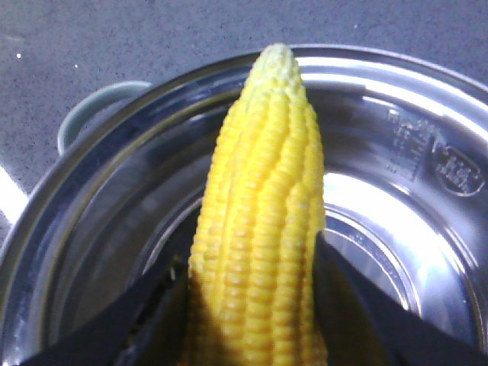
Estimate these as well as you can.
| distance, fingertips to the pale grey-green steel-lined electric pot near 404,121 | 12.1 centimetres |
